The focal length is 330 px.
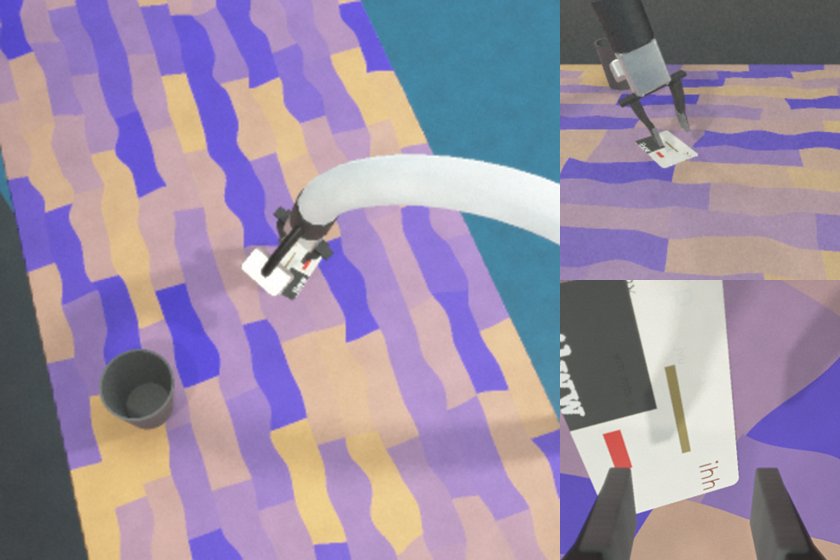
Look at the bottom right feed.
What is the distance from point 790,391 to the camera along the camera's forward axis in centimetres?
11.9

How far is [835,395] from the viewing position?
126 mm

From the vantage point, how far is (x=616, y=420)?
105mm

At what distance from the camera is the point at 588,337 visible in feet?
0.293

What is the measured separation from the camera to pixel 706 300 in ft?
0.307

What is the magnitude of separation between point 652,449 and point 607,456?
0.051ft

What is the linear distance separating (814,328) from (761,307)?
0.021m

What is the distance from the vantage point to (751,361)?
10.9cm

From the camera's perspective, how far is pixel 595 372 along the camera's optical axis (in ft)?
0.311

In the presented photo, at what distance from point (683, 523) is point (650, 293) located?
0.309 ft

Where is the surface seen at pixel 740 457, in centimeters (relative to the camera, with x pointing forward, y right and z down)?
(12.9, 1.6, 1.5)

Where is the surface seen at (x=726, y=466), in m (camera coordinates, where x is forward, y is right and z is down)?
(0.128, 0.010, 0.018)

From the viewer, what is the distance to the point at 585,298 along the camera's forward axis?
0.084 m

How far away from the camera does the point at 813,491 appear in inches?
6.02

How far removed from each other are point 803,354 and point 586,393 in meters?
0.072

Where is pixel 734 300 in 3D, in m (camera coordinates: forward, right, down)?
(0.097, 0.010, -0.035)
